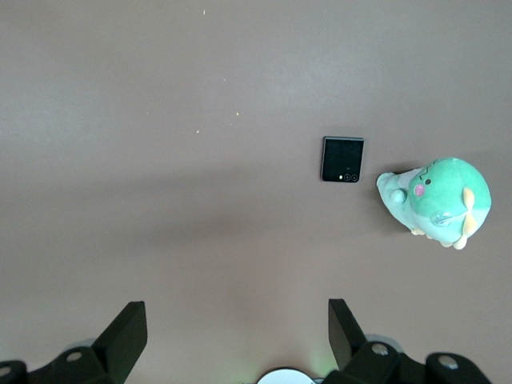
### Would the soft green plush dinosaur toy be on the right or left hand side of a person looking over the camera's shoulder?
Right

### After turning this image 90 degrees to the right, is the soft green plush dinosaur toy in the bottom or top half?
Bottom

